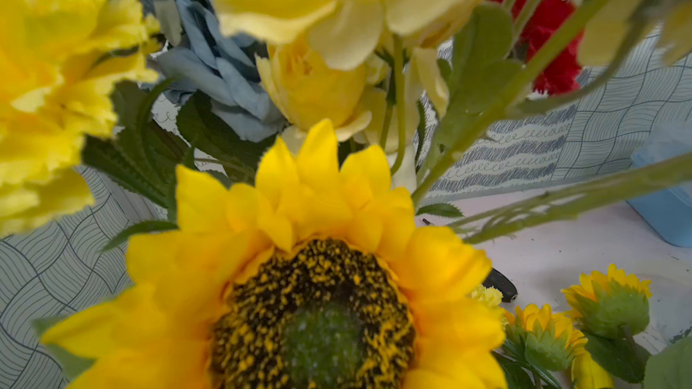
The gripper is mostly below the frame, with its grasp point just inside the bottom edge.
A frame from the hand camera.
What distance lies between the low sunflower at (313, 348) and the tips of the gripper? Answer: 32 mm.
